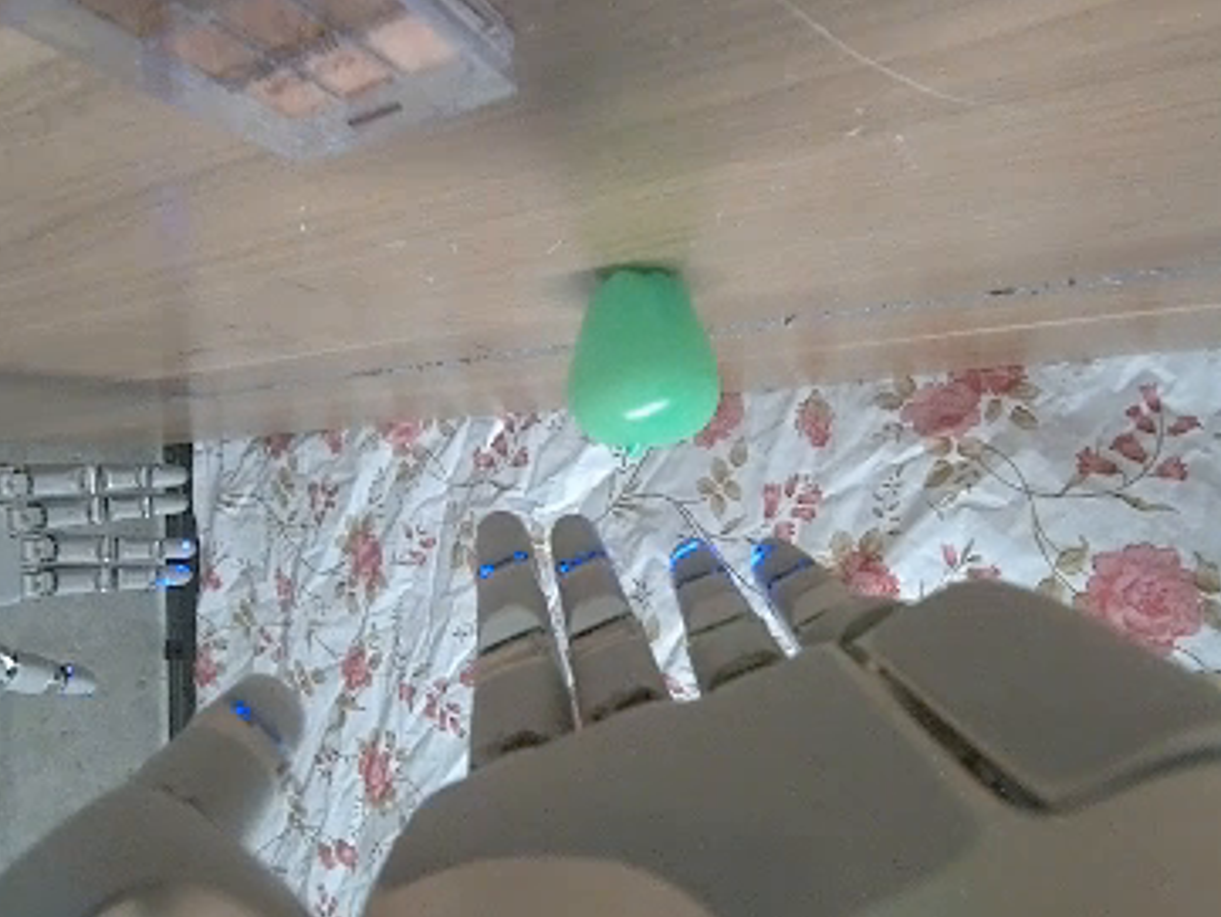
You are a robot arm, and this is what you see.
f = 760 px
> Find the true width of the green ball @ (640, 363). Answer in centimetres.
6.2 centimetres
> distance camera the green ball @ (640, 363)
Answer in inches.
13.0 inches
